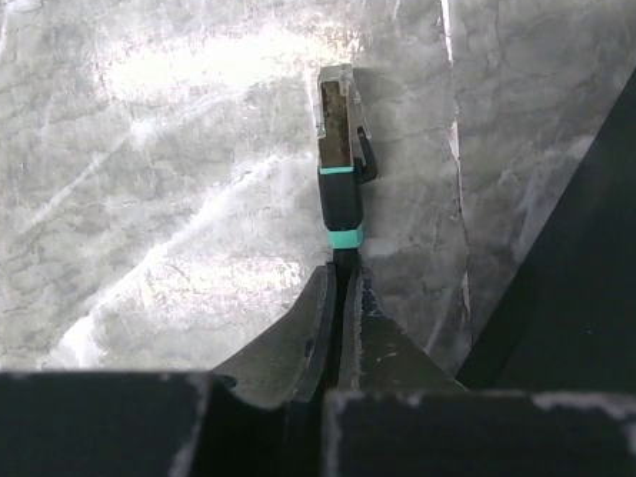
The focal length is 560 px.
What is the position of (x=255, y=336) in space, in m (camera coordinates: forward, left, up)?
(0.163, 0.018, -0.028)

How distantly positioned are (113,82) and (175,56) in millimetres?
18

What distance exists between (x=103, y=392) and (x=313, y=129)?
0.116 meters

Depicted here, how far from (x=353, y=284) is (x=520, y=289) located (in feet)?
0.143

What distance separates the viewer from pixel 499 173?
0.140m

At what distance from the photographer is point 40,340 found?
0.570 feet

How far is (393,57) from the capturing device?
0.136 metres

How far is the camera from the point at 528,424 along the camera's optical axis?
0.105 feet

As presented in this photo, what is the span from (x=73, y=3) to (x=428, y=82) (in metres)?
0.092

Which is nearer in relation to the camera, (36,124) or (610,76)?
(610,76)

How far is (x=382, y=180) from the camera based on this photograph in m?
0.145

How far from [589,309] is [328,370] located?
0.226ft

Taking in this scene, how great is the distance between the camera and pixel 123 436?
1.33 inches

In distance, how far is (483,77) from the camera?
0.440 feet

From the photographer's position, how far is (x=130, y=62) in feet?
0.481

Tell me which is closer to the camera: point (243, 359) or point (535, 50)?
point (243, 359)

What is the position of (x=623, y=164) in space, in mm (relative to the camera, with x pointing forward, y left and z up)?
(110, -64, 15)

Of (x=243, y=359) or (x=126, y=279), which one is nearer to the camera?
(x=243, y=359)

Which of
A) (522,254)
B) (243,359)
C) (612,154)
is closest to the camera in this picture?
(243,359)

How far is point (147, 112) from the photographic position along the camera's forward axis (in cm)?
15.0

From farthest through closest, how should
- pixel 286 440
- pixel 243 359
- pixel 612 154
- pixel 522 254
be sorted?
pixel 522 254 > pixel 612 154 > pixel 243 359 > pixel 286 440

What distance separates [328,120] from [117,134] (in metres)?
0.060

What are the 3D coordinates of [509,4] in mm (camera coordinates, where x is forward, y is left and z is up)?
(129, -46, 56)
